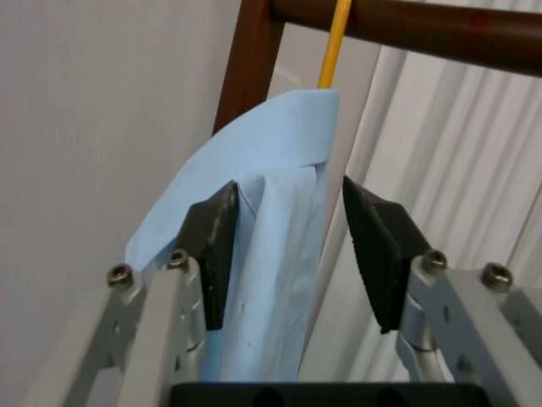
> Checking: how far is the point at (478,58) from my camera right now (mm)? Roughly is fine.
161
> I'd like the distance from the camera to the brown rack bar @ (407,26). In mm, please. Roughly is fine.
181
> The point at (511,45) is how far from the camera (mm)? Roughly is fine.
147
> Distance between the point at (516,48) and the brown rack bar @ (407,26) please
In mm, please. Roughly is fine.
59
